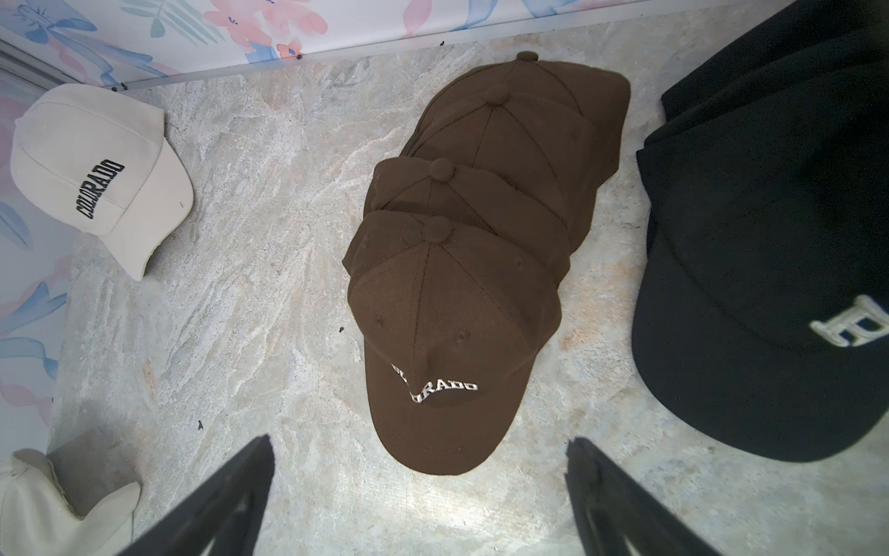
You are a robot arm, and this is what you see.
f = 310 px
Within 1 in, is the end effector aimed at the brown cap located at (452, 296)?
Yep.

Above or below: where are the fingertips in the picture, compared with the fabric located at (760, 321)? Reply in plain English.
In the picture, the fingertips are below the fabric located at (760, 321).

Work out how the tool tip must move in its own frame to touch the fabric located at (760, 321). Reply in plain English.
Move the gripper 9.1 in right, 1.3 in down and 4.7 in forward.

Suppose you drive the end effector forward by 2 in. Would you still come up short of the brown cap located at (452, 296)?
Yep.

